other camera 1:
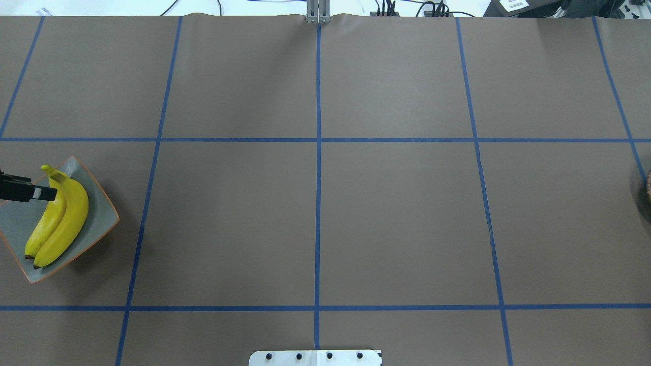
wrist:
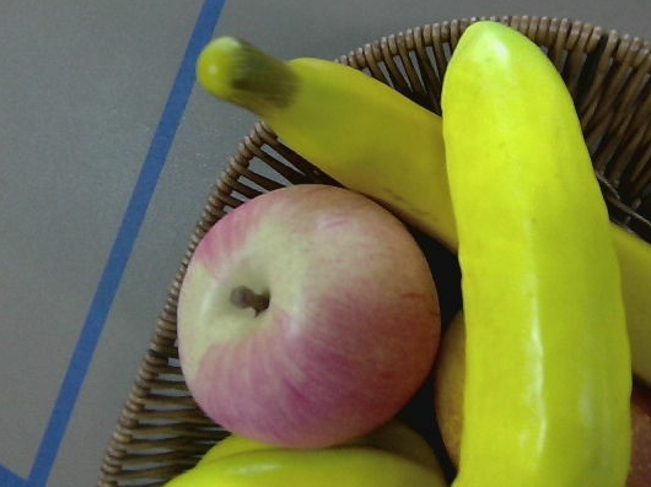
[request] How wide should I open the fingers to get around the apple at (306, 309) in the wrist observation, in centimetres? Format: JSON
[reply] {"answer_cm": 8.3}
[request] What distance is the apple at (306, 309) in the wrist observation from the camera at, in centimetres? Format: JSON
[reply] {"answer_cm": 15.6}
